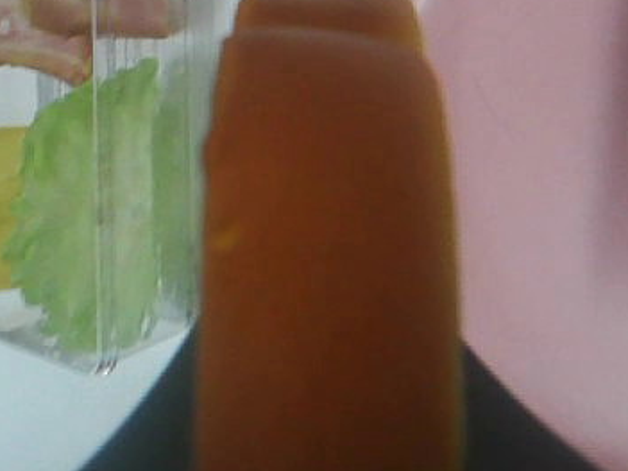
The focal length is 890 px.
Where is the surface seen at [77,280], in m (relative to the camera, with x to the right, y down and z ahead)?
(-0.091, 0.017, 0.349)

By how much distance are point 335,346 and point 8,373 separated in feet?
1.60

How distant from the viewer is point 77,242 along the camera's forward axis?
13.65 inches

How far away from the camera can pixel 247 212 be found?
0.07 metres

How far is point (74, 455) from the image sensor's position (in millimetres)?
478

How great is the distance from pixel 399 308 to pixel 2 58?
0.42m

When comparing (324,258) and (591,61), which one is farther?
(591,61)

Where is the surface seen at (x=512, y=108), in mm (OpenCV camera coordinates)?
(61, -39, 272)

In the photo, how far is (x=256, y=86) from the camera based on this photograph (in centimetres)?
7.1

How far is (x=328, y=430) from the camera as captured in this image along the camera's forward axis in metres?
0.07

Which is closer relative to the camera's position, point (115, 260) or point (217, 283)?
point (217, 283)

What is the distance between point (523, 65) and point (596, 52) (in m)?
0.02

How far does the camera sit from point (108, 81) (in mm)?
350

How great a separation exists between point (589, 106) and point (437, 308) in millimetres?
205

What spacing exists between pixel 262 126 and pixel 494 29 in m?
0.22

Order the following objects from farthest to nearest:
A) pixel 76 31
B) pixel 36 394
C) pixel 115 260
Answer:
pixel 36 394 > pixel 115 260 > pixel 76 31

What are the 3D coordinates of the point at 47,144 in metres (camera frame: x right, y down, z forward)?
(-0.100, -0.034, 0.332)

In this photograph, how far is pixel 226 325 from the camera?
2.63 inches

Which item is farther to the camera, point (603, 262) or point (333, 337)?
point (603, 262)

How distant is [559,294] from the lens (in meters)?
0.27

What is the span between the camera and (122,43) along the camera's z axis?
1.155 ft

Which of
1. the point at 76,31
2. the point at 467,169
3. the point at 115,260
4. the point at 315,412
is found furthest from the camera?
the point at 115,260

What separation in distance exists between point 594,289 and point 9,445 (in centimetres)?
37.4
